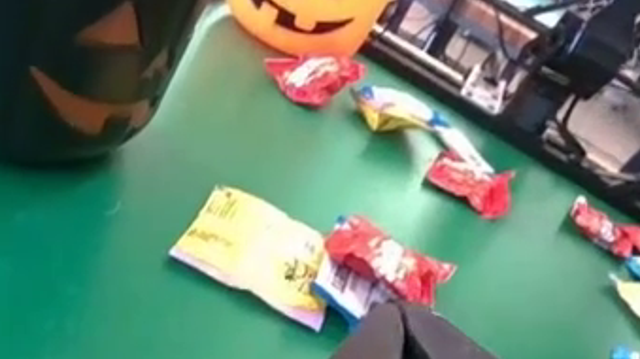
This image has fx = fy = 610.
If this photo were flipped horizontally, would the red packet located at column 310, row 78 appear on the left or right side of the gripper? right
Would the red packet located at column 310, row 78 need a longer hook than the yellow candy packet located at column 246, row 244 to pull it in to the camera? yes
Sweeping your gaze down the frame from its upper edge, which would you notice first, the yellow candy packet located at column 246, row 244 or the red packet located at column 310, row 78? the red packet
